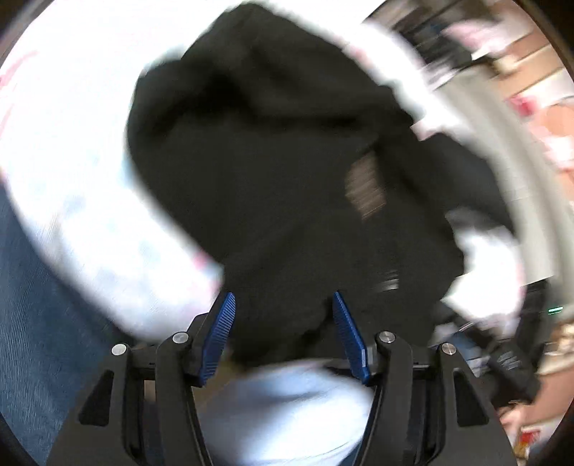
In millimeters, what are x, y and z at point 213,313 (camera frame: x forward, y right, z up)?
(91, -31, -34)

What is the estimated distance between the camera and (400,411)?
0.127 feet

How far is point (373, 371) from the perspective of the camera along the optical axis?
6.1 centimetres

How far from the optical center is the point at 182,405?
0.140 ft

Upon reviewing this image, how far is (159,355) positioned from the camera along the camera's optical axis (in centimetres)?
6.1

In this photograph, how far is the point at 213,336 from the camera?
0.260 feet

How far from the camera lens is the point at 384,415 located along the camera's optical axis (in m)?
0.04

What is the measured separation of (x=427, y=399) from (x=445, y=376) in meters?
0.01

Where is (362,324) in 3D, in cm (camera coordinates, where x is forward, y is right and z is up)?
(8.3, 3.3, -3.6)

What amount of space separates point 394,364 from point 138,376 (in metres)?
0.09

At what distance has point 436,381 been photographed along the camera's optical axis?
2.02 inches

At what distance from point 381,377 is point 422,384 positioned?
23mm

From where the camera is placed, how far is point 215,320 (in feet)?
0.28

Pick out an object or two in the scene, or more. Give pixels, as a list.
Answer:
- crumpled black garment (273,161)
